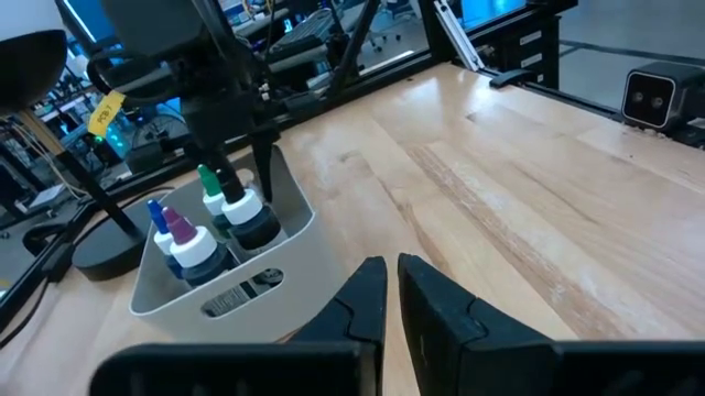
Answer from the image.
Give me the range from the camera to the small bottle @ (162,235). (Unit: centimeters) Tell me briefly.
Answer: I'd say 25.8 centimetres.
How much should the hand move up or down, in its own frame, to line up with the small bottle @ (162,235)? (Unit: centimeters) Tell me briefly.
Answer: You'd move 5.6 centimetres down.
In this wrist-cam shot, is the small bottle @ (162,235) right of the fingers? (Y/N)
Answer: N.
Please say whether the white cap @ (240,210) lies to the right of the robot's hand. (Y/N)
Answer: N.
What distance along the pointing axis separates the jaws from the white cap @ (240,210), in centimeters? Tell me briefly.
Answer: 14.5 centimetres from the fingertips.
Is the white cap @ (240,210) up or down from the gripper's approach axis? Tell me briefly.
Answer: It's down in the gripper's frame.
